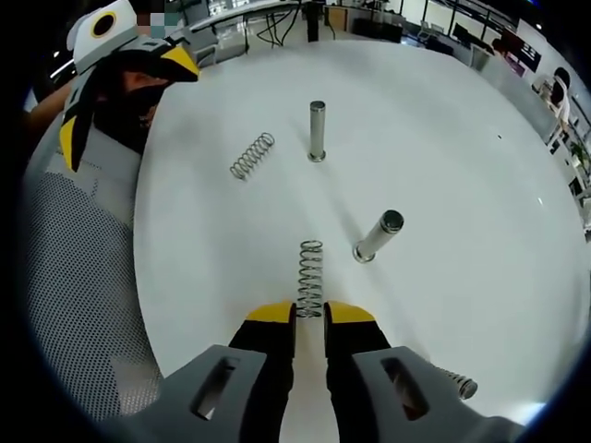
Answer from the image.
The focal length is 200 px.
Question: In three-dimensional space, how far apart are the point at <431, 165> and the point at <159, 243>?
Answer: The distance is about 281 mm.

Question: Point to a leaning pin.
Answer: <378, 235>

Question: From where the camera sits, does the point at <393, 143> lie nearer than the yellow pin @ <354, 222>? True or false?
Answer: No yellow pin in view, so I can't say.

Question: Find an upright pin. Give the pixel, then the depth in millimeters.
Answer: <316, 129>, 142 mm

